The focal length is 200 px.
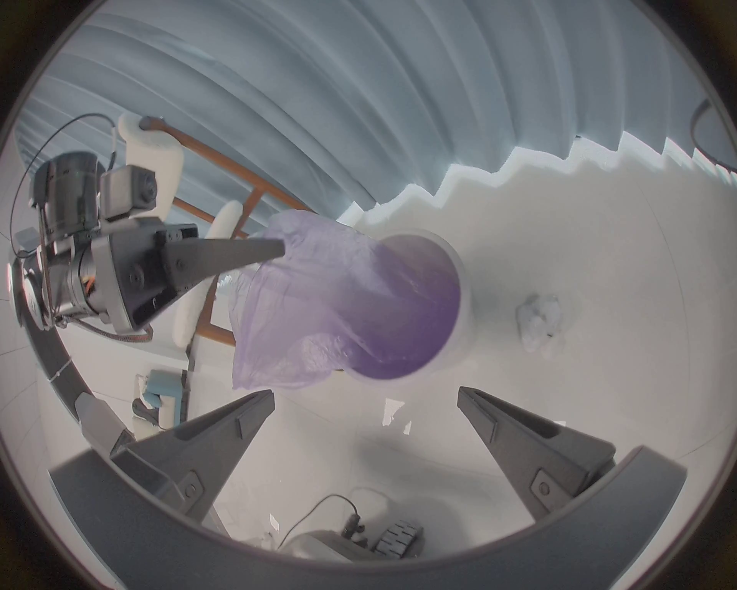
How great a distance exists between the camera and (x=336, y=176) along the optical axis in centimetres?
56.8

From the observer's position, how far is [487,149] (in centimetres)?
40.8

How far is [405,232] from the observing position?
0.972 ft

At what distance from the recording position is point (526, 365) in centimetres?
30.2

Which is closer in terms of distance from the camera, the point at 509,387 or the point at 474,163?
the point at 509,387

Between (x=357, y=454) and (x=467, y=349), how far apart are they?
38.7cm

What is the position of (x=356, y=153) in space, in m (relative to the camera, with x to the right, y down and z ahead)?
(-0.032, -0.413, 0.505)

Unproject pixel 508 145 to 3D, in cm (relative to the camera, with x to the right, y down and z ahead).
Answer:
(36.9, -39.2, 37.3)

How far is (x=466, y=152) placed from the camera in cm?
47.3

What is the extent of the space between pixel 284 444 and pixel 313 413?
229mm

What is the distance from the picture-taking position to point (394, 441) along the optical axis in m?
0.396

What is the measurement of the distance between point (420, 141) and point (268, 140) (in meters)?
0.455

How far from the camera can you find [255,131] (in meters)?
0.442

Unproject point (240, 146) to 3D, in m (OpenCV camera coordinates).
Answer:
(-0.406, -0.472, 0.471)

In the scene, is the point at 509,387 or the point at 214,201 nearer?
the point at 509,387

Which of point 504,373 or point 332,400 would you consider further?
point 332,400

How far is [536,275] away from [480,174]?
1.150 ft

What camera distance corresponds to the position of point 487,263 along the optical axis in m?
0.415

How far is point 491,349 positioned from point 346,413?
0.411 meters

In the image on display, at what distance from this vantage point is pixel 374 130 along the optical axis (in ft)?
1.487

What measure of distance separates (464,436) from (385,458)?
7.79 inches

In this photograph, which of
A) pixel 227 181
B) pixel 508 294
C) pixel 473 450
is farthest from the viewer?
pixel 227 181

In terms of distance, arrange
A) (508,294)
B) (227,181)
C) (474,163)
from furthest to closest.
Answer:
(227,181)
(474,163)
(508,294)
